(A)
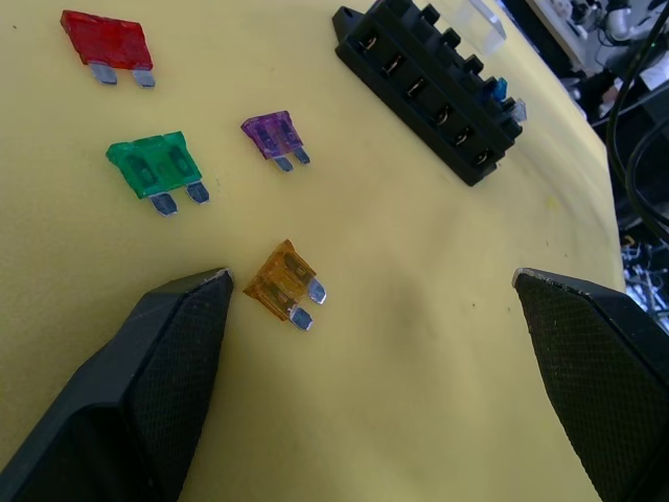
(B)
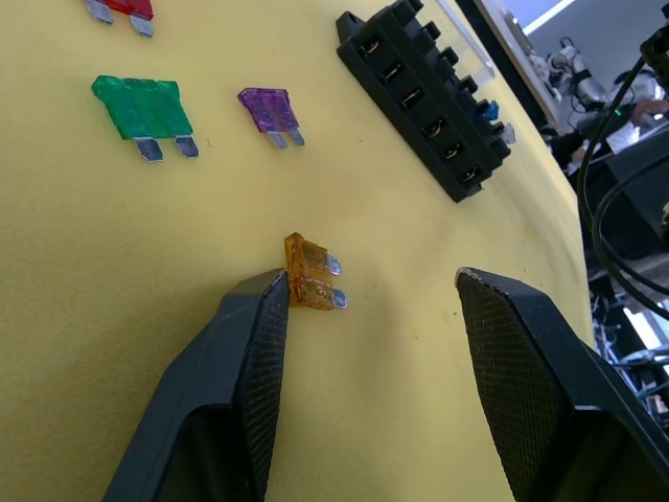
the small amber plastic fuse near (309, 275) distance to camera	104 millimetres
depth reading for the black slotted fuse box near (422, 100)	199 millimetres
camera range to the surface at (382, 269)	136 millimetres
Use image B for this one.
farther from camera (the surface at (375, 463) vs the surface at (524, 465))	the surface at (375, 463)
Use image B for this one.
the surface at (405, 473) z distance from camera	101 millimetres
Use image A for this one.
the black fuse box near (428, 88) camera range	194 millimetres
